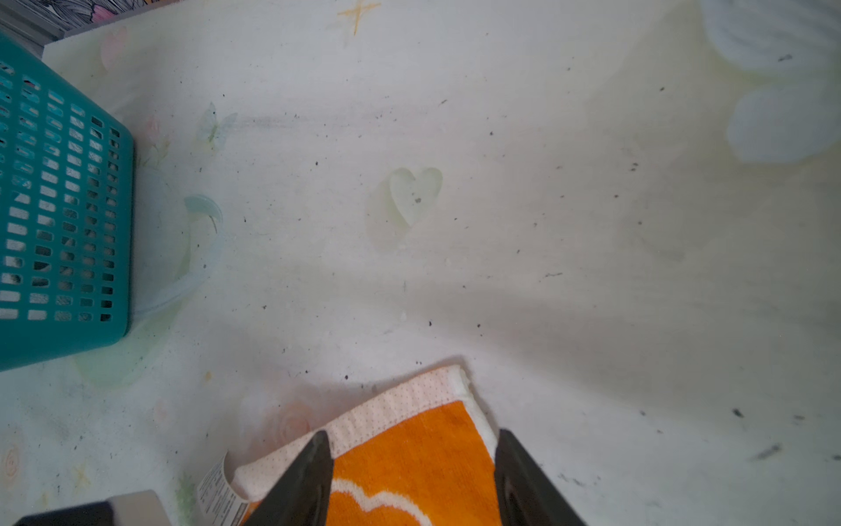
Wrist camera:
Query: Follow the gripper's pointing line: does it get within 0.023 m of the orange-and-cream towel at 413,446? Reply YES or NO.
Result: NO
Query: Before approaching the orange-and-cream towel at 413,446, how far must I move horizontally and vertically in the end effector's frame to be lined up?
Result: 0.002 m right, 0.056 m down
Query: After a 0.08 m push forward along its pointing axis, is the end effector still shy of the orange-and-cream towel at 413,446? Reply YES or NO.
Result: NO
